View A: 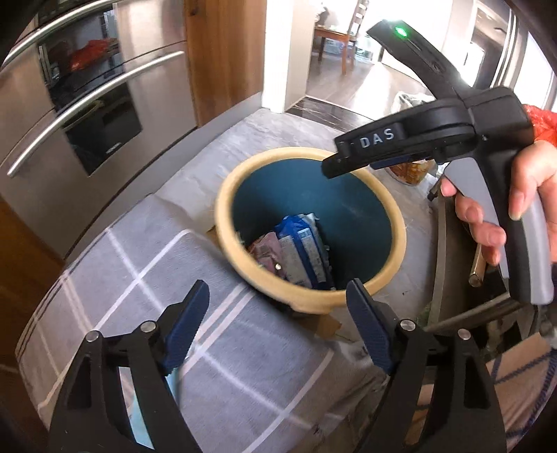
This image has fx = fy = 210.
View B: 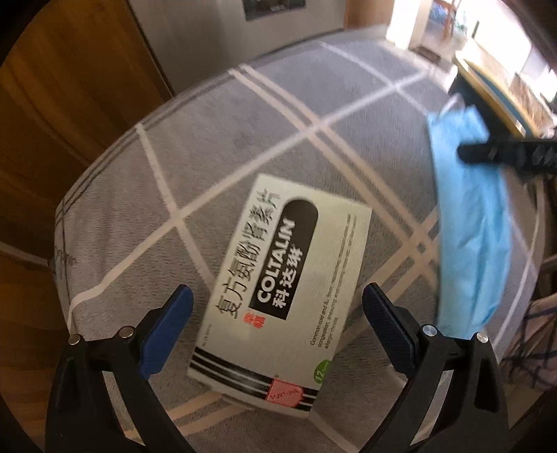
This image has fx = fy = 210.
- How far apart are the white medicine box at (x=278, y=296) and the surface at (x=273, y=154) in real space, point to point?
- 98 mm
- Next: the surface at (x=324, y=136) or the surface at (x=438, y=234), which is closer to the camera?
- The surface at (x=438, y=234)
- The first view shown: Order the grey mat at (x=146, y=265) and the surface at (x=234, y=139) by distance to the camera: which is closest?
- The grey mat at (x=146, y=265)
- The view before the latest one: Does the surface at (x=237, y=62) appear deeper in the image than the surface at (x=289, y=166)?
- Yes
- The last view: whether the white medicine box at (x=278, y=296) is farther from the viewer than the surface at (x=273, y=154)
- No
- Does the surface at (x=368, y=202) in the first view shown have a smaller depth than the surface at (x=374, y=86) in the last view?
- No
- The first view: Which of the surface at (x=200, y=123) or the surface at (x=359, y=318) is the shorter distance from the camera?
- The surface at (x=359, y=318)
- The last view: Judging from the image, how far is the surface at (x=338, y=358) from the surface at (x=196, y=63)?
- 479 mm
